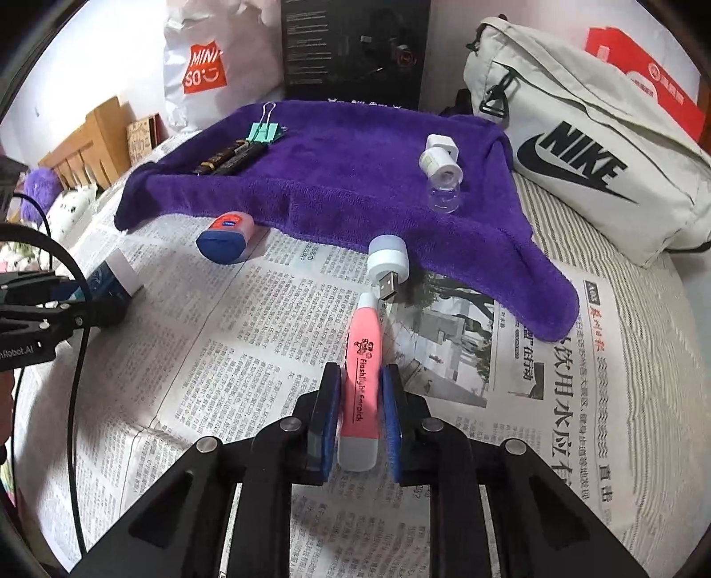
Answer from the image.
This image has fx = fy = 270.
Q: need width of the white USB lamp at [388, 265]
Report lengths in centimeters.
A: 2.2 centimeters
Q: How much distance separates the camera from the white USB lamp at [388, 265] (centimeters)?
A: 14.1 centimeters
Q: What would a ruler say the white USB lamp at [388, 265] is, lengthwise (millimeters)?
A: 34 millimeters
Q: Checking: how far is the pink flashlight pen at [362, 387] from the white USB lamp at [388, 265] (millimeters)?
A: 64 millimeters
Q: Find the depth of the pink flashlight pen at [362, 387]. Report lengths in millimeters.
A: 113 millimeters
